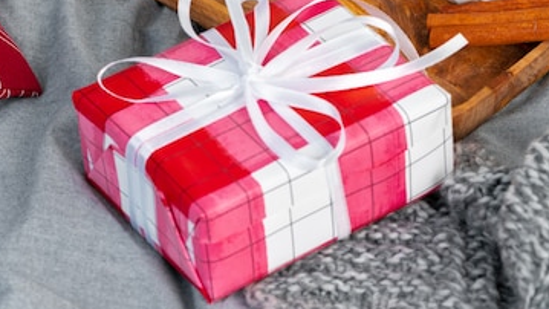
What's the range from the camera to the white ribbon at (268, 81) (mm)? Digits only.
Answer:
805
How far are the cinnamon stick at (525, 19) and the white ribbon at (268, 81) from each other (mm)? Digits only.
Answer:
134
